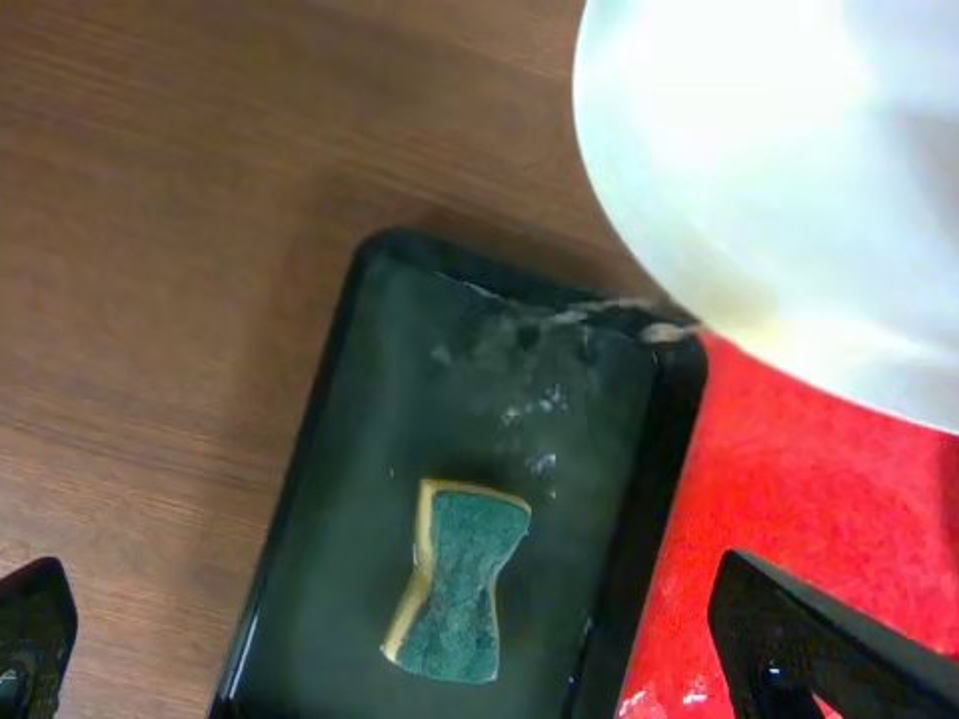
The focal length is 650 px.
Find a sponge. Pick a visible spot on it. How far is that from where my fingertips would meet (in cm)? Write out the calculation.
Where the fingertips would meet: at (391, 590), depth ≈ 9.5 cm
Sponge: at (456, 580), depth ≈ 31.5 cm
Ahead = object depth − fingertip depth = 31.5 − 9.5 = 22.0 cm
Right of the fingertips ≈ 2.9 cm
Down from the fingertips ≈ 7.3 cm
Total distance = √(ahead² + right² + down²) = √(22.0² + 2.9² + 7.3²) = 23.4 cm
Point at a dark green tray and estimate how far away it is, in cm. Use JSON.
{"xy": [356, 440], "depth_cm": 34.0}
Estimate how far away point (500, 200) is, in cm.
36.3
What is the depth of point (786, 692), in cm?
8.2
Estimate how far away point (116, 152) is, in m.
0.339
